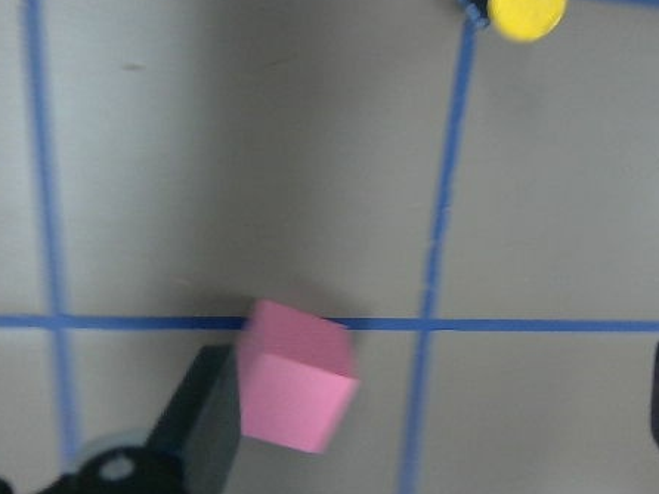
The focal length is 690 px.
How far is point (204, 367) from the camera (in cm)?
13.1
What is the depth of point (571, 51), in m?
0.422
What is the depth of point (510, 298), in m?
0.487
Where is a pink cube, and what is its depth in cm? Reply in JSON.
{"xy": [299, 382], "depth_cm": 41.1}
